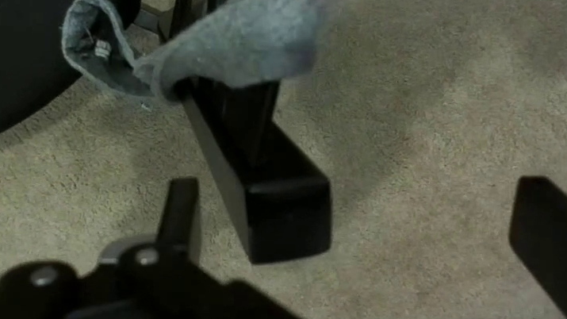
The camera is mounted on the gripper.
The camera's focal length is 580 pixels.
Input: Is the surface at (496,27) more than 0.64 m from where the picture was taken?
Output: Yes
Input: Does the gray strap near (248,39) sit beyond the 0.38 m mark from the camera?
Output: No
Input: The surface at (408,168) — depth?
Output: 1.166 m
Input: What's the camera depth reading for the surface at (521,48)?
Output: 1.091 m
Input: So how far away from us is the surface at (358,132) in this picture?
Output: 1.135 m
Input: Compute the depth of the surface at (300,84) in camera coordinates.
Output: 1.095 m
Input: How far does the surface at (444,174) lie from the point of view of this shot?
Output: 1.175 m
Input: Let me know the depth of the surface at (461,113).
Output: 1.131 m
